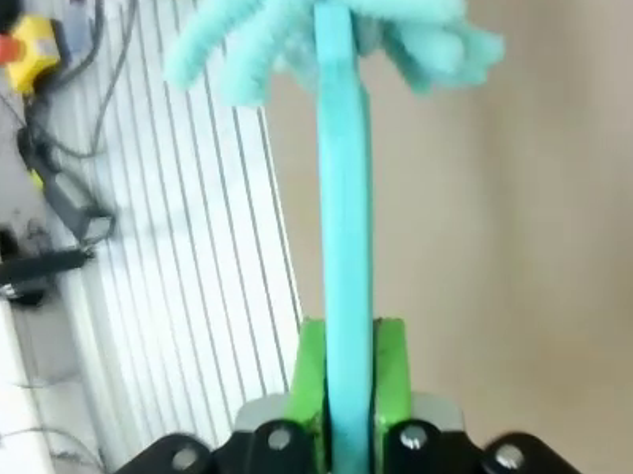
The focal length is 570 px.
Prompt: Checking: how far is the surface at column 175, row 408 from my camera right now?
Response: 66.8 cm

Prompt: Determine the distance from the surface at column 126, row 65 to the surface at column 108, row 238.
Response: 21.4 cm

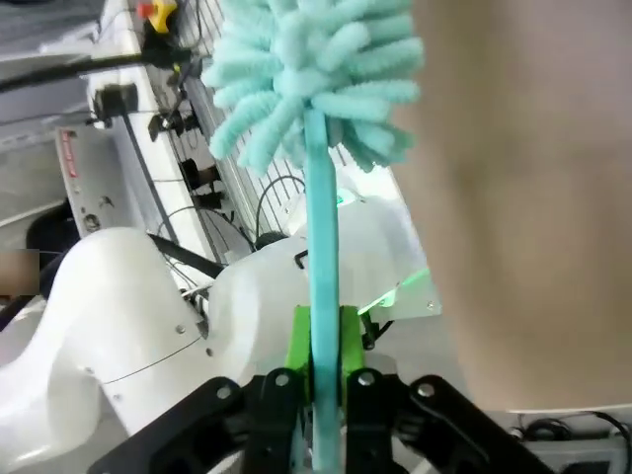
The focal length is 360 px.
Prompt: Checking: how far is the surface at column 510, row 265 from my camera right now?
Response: 24.9 cm

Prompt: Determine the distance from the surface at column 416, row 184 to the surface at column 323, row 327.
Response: 20.6 cm

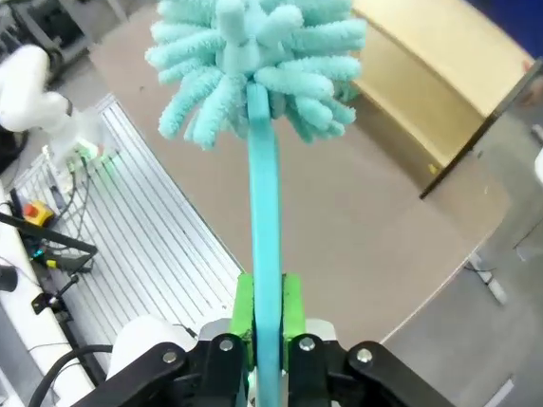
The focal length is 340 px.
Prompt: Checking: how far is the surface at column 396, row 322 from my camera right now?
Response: 65.1 cm

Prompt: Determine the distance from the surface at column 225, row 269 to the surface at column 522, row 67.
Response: 78.2 cm

